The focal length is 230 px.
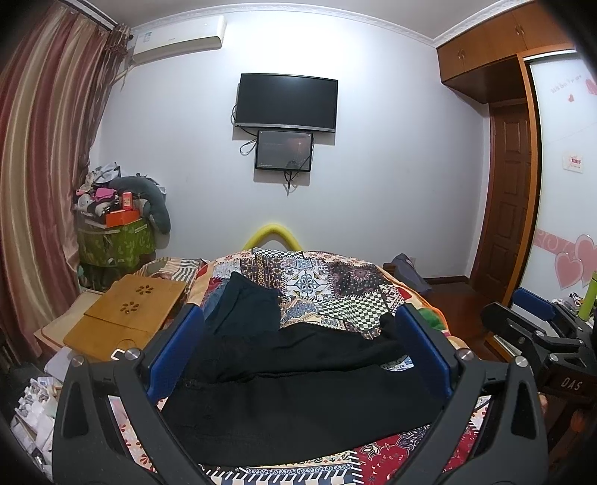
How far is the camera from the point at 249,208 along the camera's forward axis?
1.69 metres

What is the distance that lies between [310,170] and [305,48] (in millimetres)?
1046

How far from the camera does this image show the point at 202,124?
4.800 feet

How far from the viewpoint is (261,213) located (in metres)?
1.71

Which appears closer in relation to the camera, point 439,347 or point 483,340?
point 439,347

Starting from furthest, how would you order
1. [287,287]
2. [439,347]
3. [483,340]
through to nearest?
[483,340] > [287,287] > [439,347]

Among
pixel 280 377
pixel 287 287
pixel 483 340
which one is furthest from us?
pixel 483 340

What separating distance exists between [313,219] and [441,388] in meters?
1.72

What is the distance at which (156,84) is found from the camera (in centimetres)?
128.9

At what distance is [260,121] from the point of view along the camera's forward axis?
1447 mm

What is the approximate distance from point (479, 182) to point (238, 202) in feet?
7.80

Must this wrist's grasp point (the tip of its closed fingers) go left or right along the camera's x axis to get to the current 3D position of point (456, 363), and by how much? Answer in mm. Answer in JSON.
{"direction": "right", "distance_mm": 58}

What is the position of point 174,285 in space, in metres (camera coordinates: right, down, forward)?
(-0.517, 0.187, 0.839)

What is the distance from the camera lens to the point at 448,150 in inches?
66.63

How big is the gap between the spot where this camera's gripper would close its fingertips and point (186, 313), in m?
0.06

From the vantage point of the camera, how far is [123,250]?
1.21 meters

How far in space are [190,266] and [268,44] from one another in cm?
172.1

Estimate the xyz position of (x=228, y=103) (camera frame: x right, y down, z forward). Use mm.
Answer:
(-532, -1023, 1438)

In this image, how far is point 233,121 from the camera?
4.872 feet

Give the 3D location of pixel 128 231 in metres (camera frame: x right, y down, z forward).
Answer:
(-1.151, -0.058, 1.235)

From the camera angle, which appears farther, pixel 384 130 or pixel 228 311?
pixel 384 130

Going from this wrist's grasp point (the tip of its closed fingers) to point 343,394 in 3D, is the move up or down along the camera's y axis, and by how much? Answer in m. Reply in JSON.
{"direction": "down", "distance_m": 0.228}

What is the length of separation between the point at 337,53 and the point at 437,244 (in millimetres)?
1951

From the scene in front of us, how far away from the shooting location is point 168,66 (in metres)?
1.26

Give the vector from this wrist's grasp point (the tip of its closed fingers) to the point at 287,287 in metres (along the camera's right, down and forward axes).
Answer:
(-0.046, 0.148, 0.753)

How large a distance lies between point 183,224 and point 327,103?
4.720ft

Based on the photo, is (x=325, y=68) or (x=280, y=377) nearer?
(x=280, y=377)
